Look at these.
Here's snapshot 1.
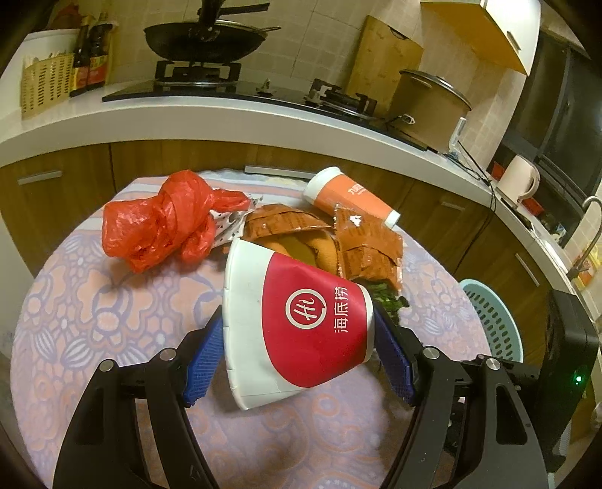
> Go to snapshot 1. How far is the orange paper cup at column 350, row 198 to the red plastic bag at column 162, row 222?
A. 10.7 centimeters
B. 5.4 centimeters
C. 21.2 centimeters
C
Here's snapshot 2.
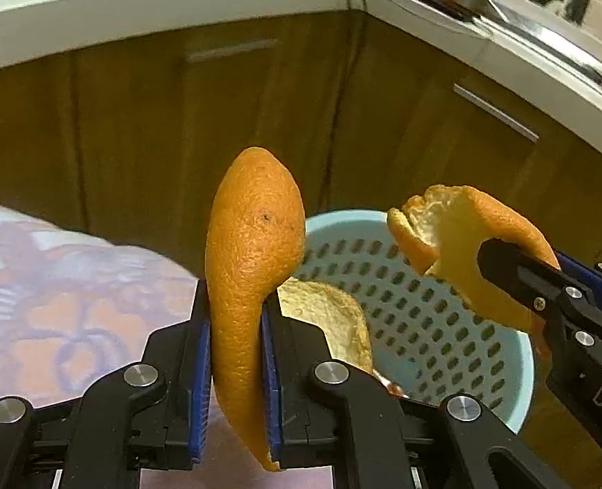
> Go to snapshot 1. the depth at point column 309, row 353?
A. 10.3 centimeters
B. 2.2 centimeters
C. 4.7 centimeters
A
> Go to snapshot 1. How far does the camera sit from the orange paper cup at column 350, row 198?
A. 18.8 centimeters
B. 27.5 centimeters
B
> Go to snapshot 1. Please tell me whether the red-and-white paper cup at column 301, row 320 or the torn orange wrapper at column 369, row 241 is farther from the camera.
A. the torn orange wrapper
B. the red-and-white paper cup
A
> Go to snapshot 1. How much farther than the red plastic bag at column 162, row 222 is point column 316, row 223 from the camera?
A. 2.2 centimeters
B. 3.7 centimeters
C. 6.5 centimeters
C
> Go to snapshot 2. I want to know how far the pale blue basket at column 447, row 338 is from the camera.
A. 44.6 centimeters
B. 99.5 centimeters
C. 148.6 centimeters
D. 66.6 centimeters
A
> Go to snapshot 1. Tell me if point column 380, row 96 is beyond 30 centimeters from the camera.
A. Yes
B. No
A
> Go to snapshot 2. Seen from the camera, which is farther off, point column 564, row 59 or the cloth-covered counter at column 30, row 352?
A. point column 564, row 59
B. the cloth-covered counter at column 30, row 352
A
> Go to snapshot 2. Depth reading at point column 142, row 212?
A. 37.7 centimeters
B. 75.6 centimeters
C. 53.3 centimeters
C
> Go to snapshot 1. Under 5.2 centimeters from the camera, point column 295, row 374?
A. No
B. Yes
A
